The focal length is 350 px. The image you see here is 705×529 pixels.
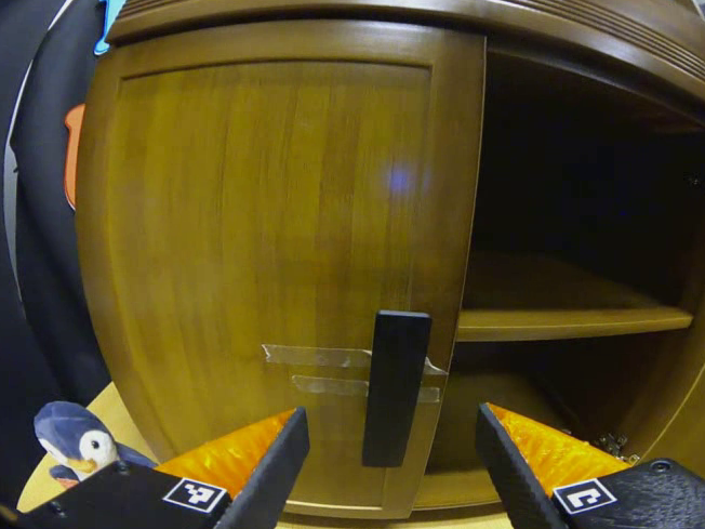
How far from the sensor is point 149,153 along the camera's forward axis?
17.6 cm

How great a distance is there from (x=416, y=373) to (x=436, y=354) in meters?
0.024

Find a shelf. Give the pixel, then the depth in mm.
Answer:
(570, 318), 221 mm

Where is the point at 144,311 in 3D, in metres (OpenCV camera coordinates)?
(-0.147, 0.036, 0.210)

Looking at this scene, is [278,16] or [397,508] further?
[397,508]

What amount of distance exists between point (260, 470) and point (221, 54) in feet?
0.750

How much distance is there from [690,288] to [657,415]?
16.5 centimetres

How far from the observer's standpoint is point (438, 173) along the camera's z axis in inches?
7.21

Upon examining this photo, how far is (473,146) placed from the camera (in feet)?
0.582

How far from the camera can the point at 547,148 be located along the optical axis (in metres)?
0.434

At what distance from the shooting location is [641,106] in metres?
0.181

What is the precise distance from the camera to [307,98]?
17.1 cm

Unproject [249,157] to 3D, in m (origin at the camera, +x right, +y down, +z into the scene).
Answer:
(-0.060, -0.067, 0.181)

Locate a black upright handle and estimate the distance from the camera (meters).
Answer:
[396, 385], 0.198 meters

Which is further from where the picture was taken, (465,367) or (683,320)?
(465,367)

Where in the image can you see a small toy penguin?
(77, 442)

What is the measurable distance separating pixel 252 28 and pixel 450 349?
25.9 centimetres

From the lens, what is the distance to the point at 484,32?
15.7 cm

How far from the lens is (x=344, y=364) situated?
21.8cm

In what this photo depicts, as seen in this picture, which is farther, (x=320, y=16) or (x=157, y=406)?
(x=157, y=406)
